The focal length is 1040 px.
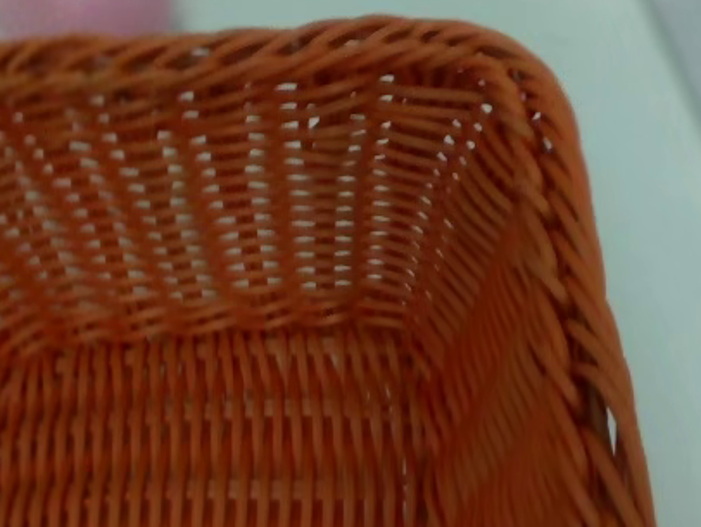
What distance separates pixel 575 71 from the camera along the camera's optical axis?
1.541 ft

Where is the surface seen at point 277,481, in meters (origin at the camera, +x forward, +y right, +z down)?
(0.323, -0.023, 0.068)

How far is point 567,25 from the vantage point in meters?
0.485

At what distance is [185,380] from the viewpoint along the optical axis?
0.344 m

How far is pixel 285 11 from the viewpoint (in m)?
0.480

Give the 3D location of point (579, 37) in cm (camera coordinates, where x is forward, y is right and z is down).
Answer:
(48.1, 10.3, -10.2)

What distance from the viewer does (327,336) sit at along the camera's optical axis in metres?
0.357

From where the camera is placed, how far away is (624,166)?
1.452 ft

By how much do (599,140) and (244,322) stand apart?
0.184 meters

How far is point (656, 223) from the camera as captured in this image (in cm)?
42.8

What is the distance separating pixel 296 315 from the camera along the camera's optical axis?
35.3cm

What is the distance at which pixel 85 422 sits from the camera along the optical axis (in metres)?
0.335

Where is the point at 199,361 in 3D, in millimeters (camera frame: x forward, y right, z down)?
(348, -51, 33)
